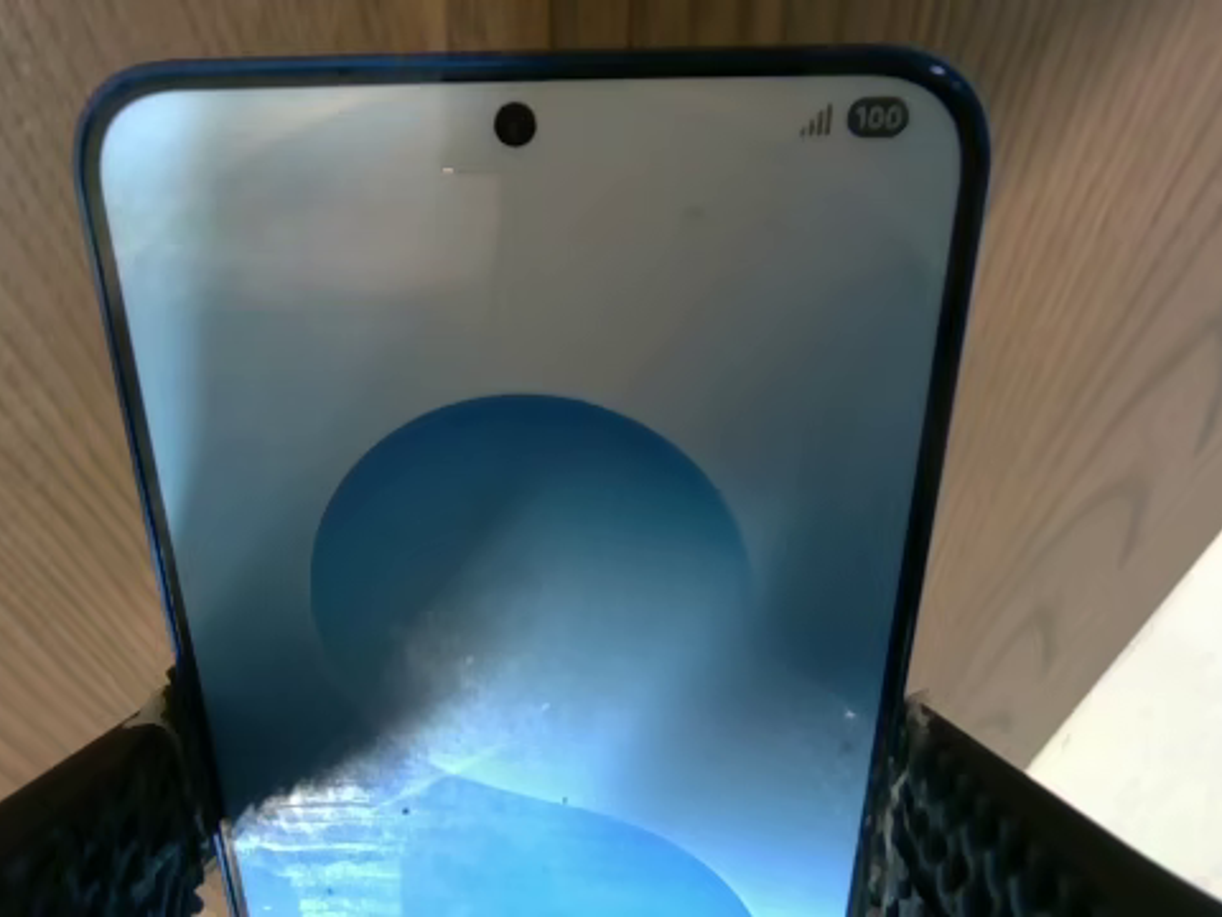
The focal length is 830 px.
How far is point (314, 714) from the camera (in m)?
0.09
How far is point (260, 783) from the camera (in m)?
0.09
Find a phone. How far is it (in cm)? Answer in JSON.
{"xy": [533, 301], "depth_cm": 7.3}
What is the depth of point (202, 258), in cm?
7.3
